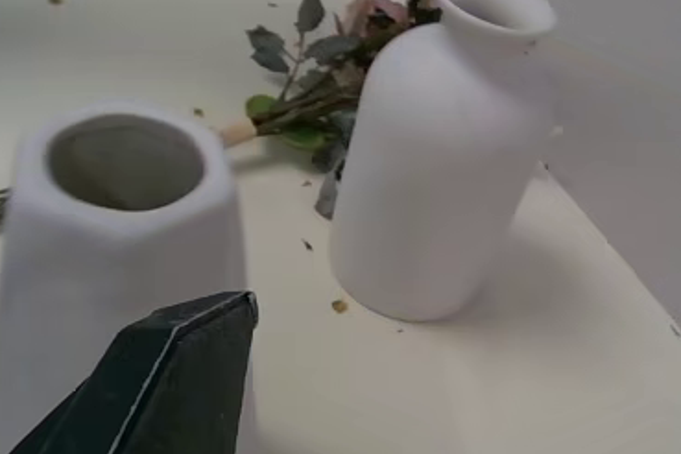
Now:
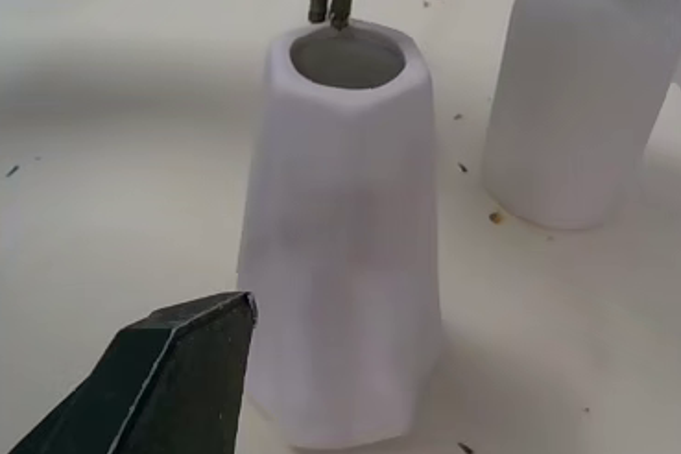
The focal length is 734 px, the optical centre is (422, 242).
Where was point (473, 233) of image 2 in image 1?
[311, 325]
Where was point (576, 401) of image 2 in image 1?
out of view
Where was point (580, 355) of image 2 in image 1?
out of view
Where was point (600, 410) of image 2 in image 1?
out of view
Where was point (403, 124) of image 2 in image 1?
[198, 253]
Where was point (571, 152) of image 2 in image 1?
[424, 243]
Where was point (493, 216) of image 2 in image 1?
[336, 304]
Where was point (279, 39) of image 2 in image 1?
[38, 129]
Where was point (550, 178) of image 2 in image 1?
[401, 268]
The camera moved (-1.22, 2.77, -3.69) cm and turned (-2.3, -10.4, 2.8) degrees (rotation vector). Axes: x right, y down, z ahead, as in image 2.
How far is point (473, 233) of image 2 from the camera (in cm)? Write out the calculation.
In image 1: (311, 325)
Lens distortion: small
With the camera's turn undone = (311, 325) rotated by (2.3, 10.4, -2.8) degrees = (449, 297)
Disparity in y = 297 - 233 = 64 px
Pixels from centre = 297 - 242 = 55 px
Depth = (focal length * move down - pixels from centre * move ahead) / disparity = (734 * 2.77 - 55 * (-3.69)) / 64 = (2033.18 - (-202.95)) / 64 = 2236.13 / 64 = 34.9 cm
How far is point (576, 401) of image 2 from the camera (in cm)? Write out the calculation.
In image 1: out of view, so can't triangulate
Depth by eye: about 29.5 cm
